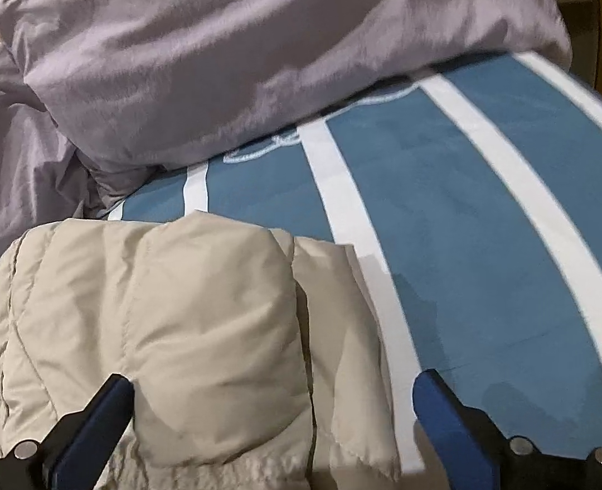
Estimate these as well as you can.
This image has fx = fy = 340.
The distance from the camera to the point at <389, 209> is 23 cm.
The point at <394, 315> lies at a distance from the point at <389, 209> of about 8 cm.
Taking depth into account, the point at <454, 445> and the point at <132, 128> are 36 cm apart.
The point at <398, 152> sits 26 cm from the camera.
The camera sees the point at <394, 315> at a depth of 19 cm.
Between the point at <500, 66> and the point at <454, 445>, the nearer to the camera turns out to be the point at <454, 445>.
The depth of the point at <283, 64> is 28 cm.
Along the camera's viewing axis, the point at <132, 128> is 30 cm out.
